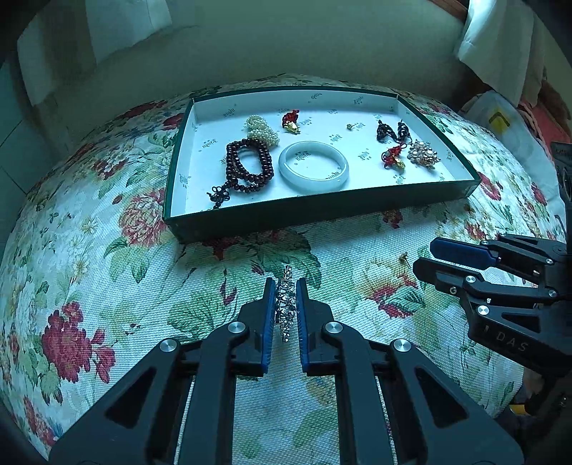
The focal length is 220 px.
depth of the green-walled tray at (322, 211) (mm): 166
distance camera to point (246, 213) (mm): 146
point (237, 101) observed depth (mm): 262
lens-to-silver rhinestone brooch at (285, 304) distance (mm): 124
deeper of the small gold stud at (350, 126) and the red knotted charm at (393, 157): small gold stud
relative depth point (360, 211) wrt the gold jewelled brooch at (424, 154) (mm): -45
